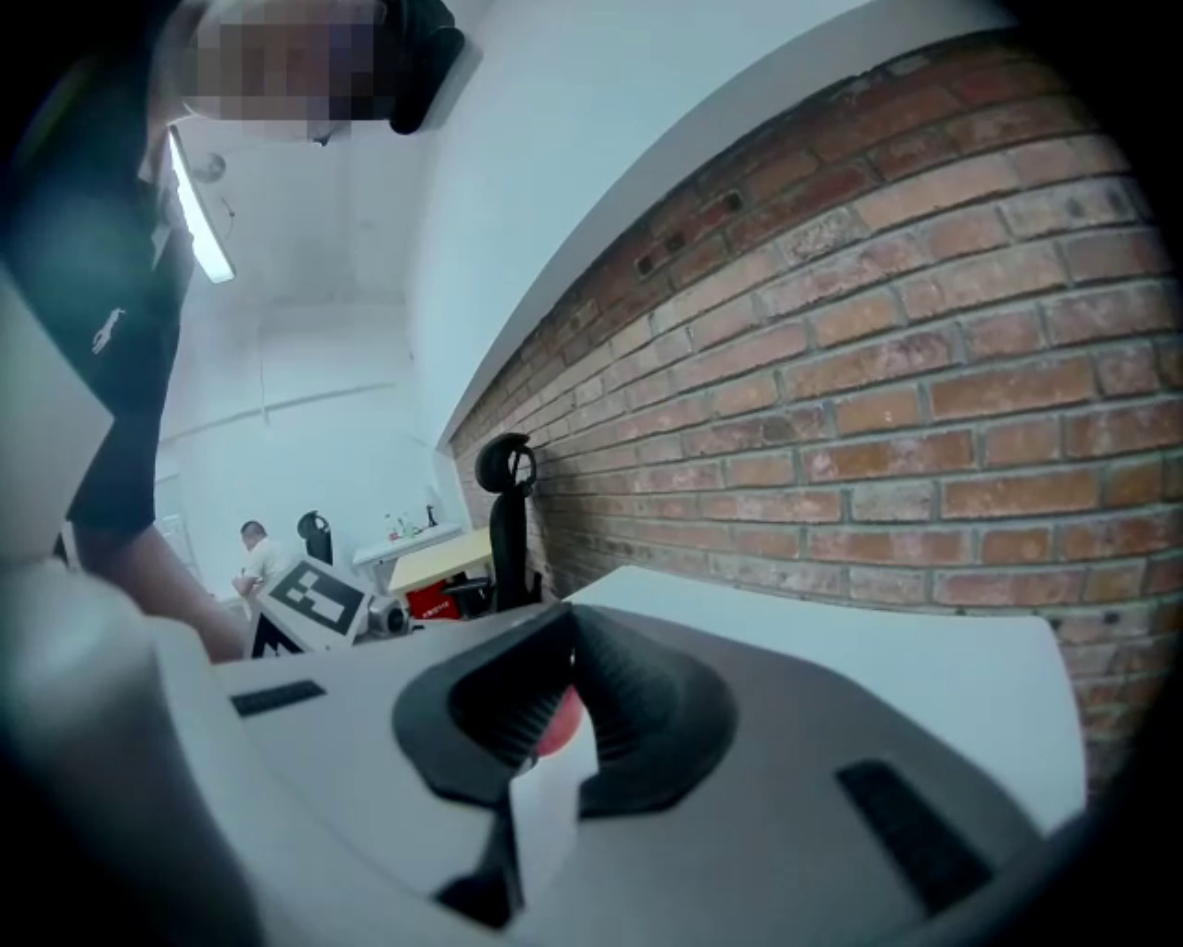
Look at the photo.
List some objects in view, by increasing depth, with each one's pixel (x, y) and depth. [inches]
black office chair: [496, 470], 28.2 in
light wood desk: [420, 568], 43.6 in
white desk: [366, 559], 57.3 in
red box: [429, 602], 65.0 in

